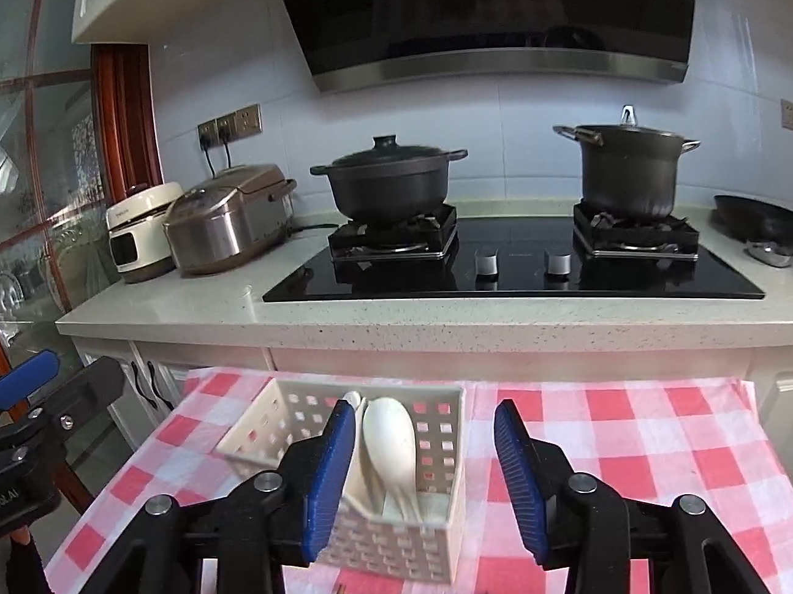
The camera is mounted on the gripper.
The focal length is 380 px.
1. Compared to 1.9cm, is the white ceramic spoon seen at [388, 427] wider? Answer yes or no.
yes
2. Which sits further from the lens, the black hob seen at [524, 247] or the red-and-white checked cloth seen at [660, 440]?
black hob
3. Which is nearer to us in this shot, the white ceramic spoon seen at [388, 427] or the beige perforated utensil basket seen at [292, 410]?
white ceramic spoon
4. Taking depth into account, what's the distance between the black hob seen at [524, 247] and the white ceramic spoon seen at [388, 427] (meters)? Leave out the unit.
0.502
